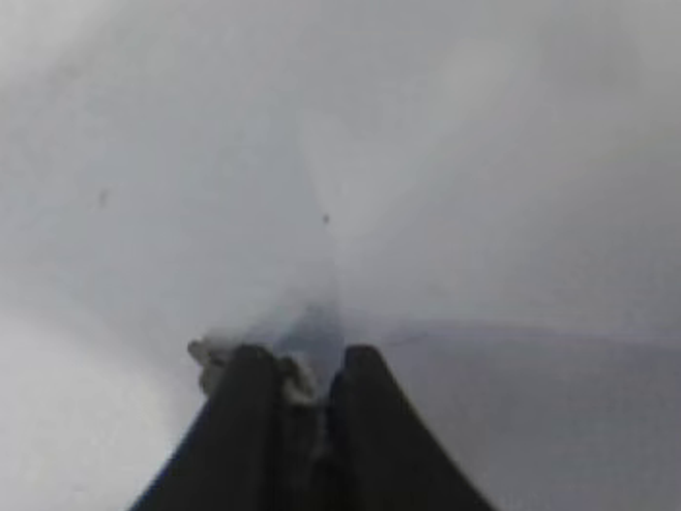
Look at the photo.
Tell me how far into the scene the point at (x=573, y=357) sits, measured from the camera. 132 millimetres.
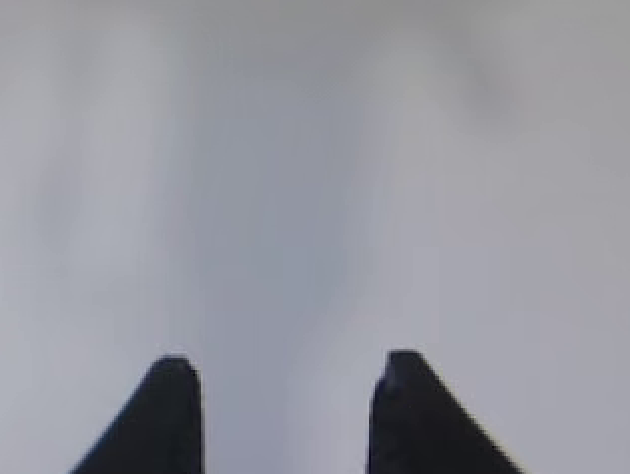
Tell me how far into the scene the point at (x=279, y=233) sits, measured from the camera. 389 millimetres.
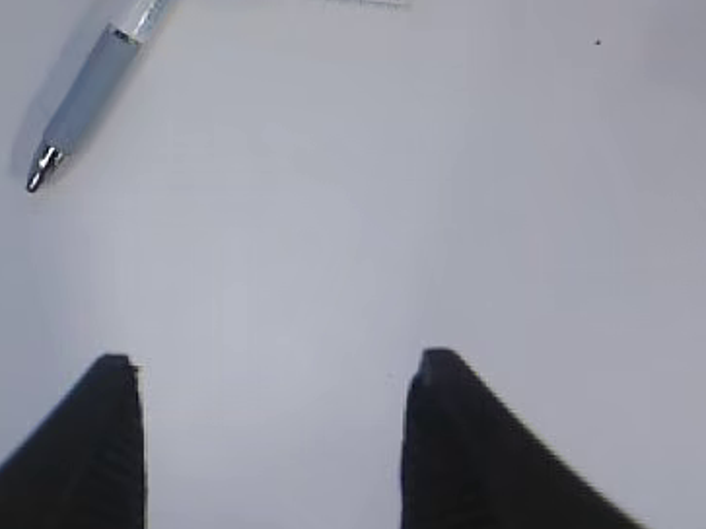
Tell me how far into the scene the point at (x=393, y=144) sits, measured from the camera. 302 millimetres.
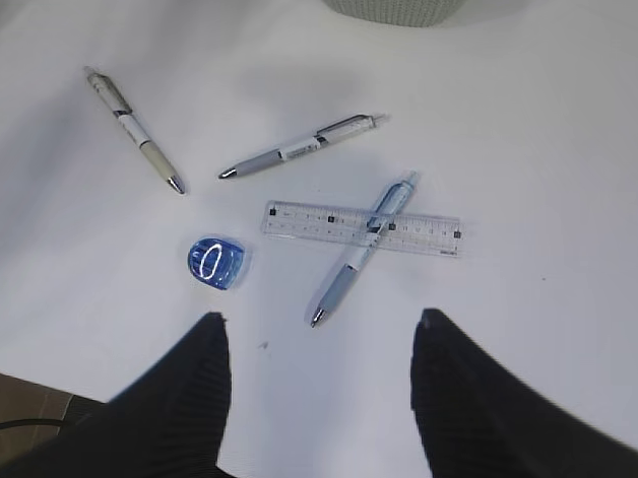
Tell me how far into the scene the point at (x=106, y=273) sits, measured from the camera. 418 millimetres.
